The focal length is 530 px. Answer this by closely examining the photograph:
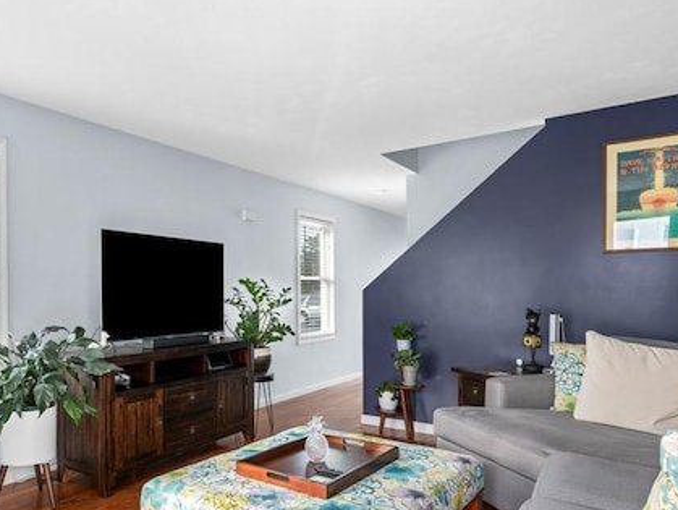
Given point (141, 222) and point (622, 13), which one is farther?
point (141, 222)

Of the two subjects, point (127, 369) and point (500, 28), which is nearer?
point (500, 28)

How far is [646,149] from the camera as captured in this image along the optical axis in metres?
3.72

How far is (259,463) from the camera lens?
2.04 m

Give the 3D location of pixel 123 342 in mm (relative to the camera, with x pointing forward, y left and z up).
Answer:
(3647, 1558, -631)

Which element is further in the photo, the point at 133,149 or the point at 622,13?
the point at 133,149

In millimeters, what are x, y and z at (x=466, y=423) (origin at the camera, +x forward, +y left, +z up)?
(2906, -681, -917)

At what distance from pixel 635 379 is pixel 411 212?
265 cm

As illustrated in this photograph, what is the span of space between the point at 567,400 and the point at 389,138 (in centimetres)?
226

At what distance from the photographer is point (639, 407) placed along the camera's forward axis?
8.94 ft

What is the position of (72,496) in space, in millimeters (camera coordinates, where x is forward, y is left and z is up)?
(2826, 1554, -1403)

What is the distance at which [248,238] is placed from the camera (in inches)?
205

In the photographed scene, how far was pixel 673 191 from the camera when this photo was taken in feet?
11.9

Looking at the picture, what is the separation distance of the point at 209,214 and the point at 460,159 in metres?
2.24

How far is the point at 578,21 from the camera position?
261 centimetres

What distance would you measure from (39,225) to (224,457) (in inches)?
83.1

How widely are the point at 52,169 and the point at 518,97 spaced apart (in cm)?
301

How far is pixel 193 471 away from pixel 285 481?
0.40 m

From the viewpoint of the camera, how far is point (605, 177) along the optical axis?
3.83 meters

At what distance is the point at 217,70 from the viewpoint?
9.48 ft

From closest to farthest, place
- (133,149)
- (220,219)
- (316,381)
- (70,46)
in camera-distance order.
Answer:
1. (70,46)
2. (133,149)
3. (220,219)
4. (316,381)

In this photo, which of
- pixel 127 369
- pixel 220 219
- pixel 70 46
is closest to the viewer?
pixel 70 46

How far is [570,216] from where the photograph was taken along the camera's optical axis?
3.96 metres
